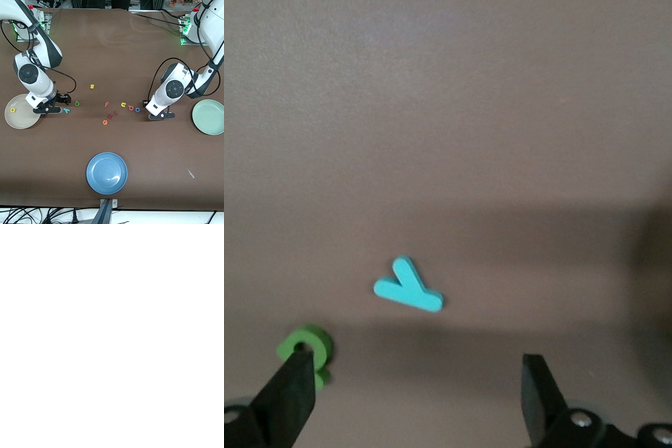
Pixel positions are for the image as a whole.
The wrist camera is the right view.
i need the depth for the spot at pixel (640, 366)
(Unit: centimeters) 21.6 cm
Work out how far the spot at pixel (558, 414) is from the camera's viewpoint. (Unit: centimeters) 11.4 cm
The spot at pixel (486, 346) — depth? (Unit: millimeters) 220 mm
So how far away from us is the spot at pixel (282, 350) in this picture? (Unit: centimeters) 22.1 cm
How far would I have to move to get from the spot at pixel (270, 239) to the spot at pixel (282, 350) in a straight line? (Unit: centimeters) 6.0 cm
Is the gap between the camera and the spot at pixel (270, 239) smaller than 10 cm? No
